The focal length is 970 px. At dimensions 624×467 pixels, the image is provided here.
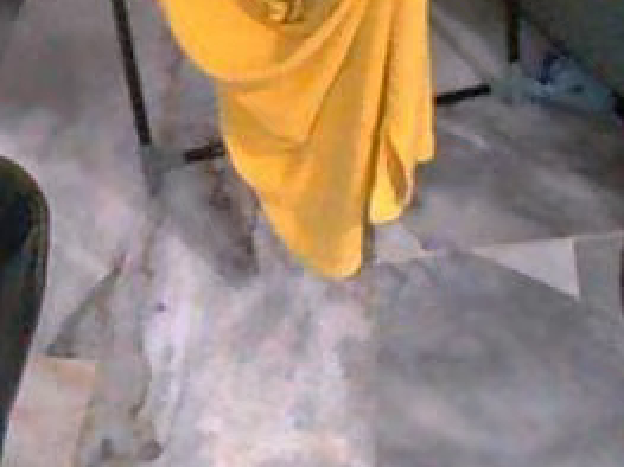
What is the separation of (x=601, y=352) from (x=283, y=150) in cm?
44.5

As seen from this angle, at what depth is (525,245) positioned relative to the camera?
119.0 centimetres

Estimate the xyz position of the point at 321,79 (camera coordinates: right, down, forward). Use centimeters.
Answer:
(0.7, -12.8, 78.8)

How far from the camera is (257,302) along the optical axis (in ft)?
3.620

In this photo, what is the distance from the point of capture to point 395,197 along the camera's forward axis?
832 mm

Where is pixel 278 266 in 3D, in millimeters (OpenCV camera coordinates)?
(-40, 36, 1144)

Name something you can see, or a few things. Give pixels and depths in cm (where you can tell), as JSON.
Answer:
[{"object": "marble floor", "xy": [473, 437], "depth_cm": 99.3}, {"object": "dark clothes rack", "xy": [119, 8]}]

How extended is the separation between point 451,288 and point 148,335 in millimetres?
352

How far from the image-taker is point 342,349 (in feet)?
3.487

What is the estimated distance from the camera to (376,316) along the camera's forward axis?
109.9 cm

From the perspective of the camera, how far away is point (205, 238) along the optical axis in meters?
1.170

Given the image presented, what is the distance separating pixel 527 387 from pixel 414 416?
0.131 m

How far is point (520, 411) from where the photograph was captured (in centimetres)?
102.0

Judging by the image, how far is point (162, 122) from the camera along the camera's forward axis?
131.4 cm

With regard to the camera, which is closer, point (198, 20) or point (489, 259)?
point (198, 20)

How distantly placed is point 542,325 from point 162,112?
58.6 cm

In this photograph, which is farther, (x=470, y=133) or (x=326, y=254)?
(x=470, y=133)

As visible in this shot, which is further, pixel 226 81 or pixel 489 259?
pixel 489 259
